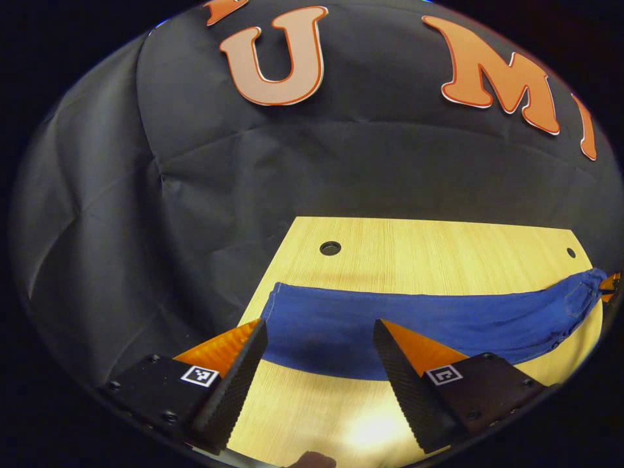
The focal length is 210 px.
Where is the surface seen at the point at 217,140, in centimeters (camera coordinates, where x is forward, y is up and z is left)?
(46.9, 29.0, 25.7)

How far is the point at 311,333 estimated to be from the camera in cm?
34.9

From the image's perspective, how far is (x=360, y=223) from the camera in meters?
0.621

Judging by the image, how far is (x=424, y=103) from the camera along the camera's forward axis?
306 millimetres

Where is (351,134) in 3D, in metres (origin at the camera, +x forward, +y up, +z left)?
(0.431, 0.265, -0.092)

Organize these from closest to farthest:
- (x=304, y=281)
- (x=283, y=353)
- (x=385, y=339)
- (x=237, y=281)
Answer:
(x=385, y=339) → (x=283, y=353) → (x=304, y=281) → (x=237, y=281)

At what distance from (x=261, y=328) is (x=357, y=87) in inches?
19.25

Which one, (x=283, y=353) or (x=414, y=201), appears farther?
(x=414, y=201)

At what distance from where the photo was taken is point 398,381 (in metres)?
0.078

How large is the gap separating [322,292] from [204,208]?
1.549 feet

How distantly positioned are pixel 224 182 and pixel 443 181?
24.22 inches

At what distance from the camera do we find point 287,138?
1.558 feet

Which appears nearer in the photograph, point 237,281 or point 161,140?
point 161,140

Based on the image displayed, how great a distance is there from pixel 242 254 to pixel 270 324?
0.408 metres

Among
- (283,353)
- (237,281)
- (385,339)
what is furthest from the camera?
(237,281)

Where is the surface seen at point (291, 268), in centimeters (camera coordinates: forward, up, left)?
(51.1, -9.7, 5.1)

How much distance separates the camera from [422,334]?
0.306m

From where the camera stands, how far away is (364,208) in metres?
0.593

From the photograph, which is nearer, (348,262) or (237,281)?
(348,262)

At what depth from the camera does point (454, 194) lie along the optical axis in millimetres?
467

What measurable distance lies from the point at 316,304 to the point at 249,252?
1.342 feet

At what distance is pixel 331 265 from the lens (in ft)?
1.648

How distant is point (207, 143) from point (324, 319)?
57.2cm
